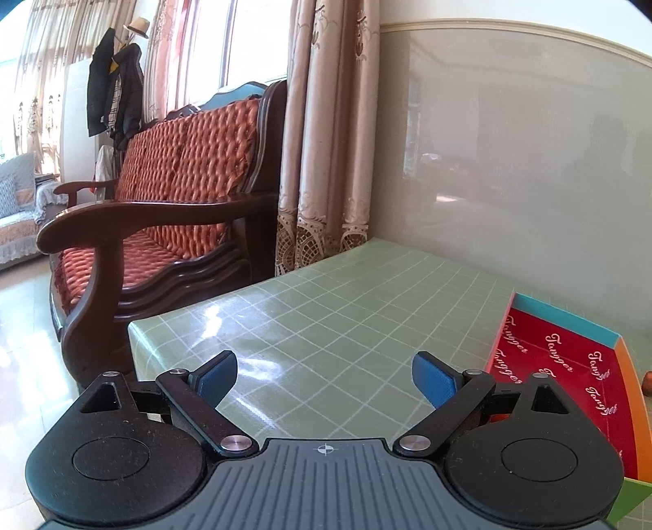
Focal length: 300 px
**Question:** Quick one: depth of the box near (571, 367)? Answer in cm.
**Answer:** 26.8 cm

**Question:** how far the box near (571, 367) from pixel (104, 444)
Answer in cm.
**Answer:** 41.8 cm

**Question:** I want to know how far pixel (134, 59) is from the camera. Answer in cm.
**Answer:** 135.0 cm

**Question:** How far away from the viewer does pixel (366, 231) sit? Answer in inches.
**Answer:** 27.6 in

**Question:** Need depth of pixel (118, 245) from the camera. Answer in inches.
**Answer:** 18.9 in

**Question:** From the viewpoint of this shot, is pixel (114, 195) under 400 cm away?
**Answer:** yes

